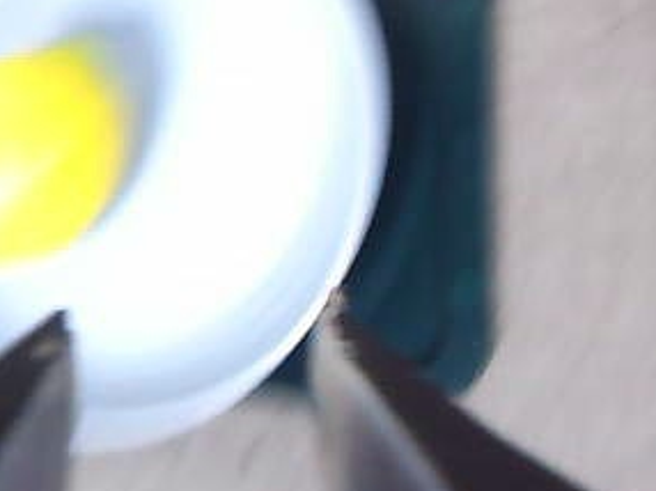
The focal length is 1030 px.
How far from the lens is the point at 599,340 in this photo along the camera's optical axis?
11.87 inches

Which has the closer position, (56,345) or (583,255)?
(56,345)

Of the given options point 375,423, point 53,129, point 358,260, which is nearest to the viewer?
point 375,423

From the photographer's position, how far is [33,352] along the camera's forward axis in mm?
113

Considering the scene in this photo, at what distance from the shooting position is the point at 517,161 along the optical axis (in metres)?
0.308

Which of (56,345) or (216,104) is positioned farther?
(216,104)

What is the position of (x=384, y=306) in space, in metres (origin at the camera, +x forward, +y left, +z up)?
(0.315, -0.016, -0.018)

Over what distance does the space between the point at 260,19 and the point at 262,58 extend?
0.012 m

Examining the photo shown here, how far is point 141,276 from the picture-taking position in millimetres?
337

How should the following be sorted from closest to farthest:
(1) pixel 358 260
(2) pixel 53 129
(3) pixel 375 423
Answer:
1. (3) pixel 375 423
2. (2) pixel 53 129
3. (1) pixel 358 260

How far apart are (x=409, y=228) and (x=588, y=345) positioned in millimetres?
58

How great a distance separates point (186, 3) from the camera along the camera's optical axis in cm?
32.8

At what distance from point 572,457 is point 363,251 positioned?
8.0cm

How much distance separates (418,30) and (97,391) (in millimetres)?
151

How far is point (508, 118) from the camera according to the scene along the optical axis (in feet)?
1.012

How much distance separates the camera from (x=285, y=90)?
31.6 centimetres

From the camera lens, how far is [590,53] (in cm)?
30.2

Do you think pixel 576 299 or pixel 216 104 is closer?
pixel 576 299

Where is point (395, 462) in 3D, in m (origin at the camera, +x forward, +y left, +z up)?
(0.101, -0.006, -0.020)

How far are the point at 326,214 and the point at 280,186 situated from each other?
0.066ft

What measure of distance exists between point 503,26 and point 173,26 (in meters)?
0.104

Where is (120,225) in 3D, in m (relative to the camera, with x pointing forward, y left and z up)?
(0.339, 0.069, 0.006)

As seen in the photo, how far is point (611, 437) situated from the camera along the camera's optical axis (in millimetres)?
301
